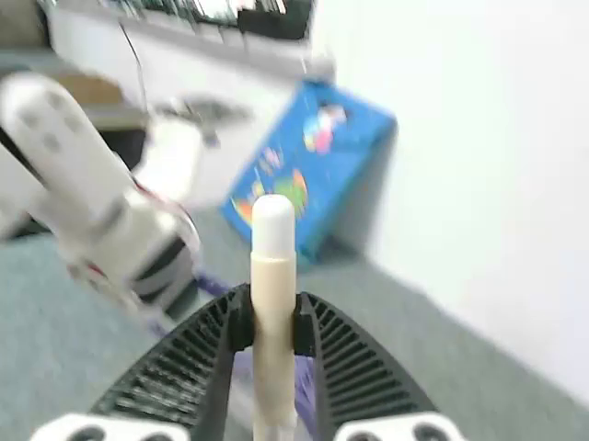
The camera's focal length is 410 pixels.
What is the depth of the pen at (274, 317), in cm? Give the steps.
Physical size ≈ 1.2 cm
Opposite edges: (254, 318), (292, 317)
Size in the image = √((292 − 254)² + (318 − 317)²) = 38 px
Depth = focal length × physical size ÷ size in the image = 410 × 1.2 ÷ 38 = 12.9 cm
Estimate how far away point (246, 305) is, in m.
0.123
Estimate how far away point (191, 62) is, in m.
0.975
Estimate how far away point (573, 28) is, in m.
0.397
